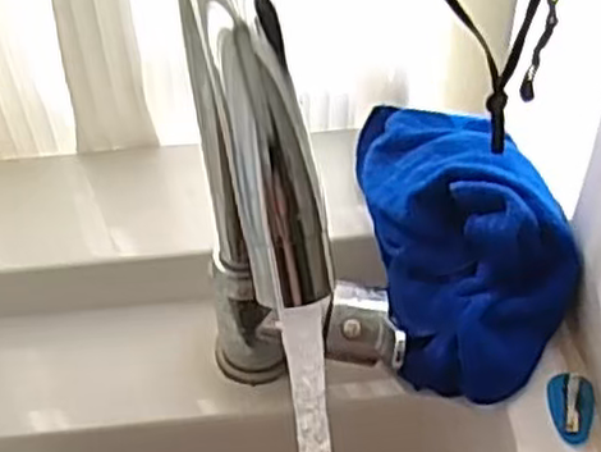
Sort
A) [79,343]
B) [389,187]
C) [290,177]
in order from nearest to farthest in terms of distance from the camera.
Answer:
[290,177]
[389,187]
[79,343]

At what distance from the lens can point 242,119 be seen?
0.240 metres

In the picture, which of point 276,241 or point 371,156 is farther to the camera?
point 371,156

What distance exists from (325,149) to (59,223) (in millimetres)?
202

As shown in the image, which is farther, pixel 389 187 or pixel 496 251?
pixel 389 187

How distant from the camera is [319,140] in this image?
1.969 ft

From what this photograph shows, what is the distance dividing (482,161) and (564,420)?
139 millimetres

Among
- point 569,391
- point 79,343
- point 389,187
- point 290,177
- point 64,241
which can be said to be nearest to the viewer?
point 290,177

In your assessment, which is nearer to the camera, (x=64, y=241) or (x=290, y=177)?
(x=290, y=177)

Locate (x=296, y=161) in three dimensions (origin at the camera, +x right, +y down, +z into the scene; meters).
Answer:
(-0.001, -0.017, 0.242)

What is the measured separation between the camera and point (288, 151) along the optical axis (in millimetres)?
241

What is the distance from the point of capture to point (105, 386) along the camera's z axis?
2.529 feet

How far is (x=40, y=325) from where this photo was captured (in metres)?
0.745

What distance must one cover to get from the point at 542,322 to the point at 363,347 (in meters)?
0.093

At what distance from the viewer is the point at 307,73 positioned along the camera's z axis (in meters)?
0.577

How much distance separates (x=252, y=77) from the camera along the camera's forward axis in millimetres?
241

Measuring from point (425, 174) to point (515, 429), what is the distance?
0.144 meters

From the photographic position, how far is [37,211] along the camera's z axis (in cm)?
64.1

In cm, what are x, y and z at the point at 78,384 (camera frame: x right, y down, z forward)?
(-18.5, 13.2, 76.1)

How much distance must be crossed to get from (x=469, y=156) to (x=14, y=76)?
0.273m

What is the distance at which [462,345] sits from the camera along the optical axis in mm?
459

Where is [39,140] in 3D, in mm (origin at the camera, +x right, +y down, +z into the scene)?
(-170, -56, 594)

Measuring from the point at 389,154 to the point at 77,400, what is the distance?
375 millimetres
